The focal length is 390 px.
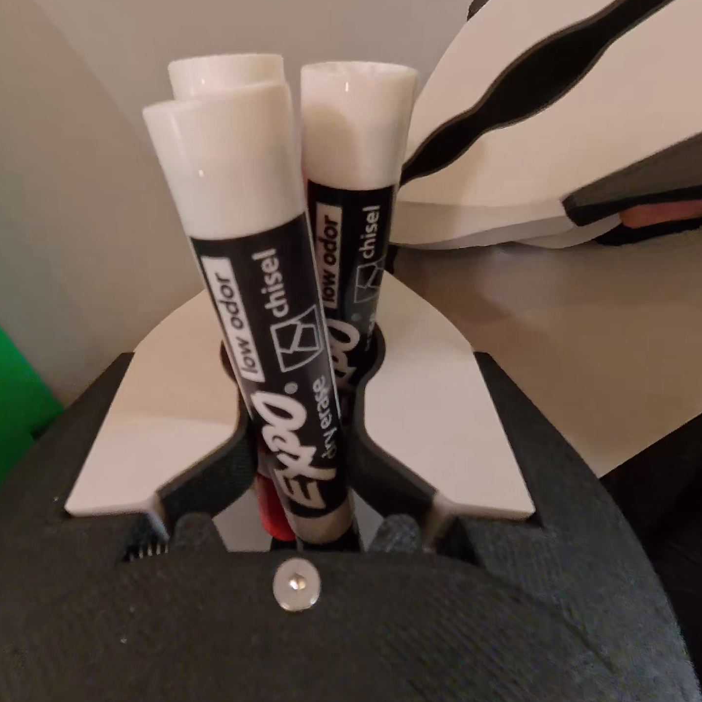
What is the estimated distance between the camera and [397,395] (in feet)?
0.281

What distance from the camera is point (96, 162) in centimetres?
12.7

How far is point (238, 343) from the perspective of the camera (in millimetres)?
60

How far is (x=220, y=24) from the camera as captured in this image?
5.07 inches

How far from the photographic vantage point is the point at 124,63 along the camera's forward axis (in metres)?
0.125

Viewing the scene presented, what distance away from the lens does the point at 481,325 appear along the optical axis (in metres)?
0.153

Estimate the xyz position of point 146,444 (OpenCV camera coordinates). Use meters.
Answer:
(-0.038, 0.017, 0.070)

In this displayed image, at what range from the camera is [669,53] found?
75 millimetres

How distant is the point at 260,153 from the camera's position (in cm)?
4.4

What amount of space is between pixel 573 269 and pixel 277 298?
5.40 inches

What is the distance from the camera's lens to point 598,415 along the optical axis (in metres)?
0.162

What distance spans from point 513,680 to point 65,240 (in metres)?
0.163

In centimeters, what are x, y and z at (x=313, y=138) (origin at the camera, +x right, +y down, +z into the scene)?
(-0.6, -3.4, 5.9)

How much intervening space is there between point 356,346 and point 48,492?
6.2 centimetres

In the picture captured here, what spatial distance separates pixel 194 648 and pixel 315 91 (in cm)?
7.4

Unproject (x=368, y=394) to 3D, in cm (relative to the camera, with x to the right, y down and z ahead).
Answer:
(0.3, 0.8, 8.4)

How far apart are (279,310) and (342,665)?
43mm
